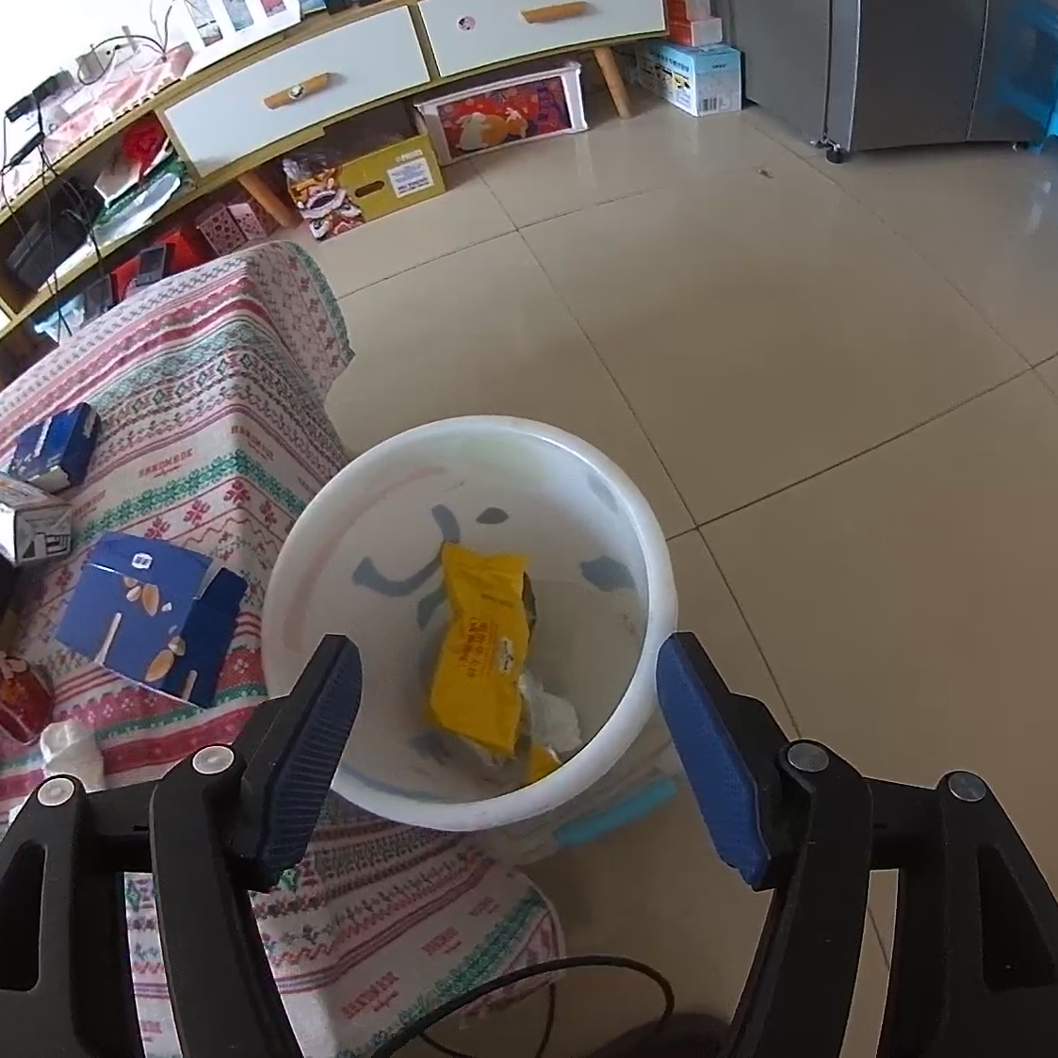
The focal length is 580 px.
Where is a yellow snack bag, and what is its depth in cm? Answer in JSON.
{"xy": [472, 698], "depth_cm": 33.0}
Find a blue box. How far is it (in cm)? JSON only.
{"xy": [154, 609], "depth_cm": 23.1}
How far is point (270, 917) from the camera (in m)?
0.171
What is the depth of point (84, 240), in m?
0.868
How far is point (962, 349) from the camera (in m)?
0.592
